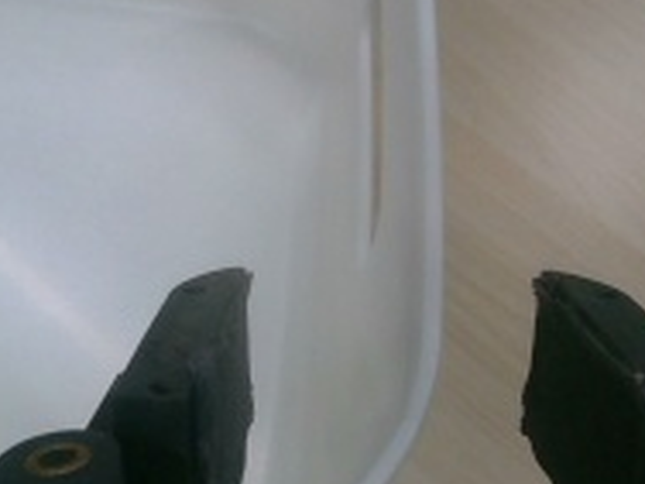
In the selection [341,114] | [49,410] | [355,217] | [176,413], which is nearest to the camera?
[176,413]

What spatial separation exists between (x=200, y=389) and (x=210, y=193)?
14.4 centimetres

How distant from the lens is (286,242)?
0.209 m

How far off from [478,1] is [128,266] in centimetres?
16.7

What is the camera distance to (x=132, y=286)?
19.6 centimetres

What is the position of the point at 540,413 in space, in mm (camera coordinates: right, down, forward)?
(27, 21, 92)

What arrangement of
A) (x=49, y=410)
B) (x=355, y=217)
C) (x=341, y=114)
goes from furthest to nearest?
(x=341, y=114)
(x=355, y=217)
(x=49, y=410)

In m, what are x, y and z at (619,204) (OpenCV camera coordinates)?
(0.095, -0.012, 0.240)

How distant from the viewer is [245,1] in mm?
241

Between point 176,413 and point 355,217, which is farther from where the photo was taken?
point 355,217

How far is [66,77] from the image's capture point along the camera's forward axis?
0.227 meters

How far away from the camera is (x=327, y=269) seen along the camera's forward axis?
198 mm

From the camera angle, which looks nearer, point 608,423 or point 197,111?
point 608,423

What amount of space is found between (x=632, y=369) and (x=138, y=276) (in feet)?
0.483

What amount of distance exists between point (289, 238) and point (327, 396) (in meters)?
0.050

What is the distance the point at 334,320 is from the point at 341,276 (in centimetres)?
1.2

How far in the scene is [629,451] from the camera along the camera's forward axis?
2.82 inches

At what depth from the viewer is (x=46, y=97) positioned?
0.222 metres

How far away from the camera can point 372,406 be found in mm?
171

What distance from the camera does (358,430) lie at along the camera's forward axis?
0.170 m

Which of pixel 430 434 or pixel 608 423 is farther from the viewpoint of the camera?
pixel 430 434

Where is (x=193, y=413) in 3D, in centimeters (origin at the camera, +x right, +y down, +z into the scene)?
(-1.2, 1.6, 7.0)

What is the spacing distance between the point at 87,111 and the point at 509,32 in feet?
0.498
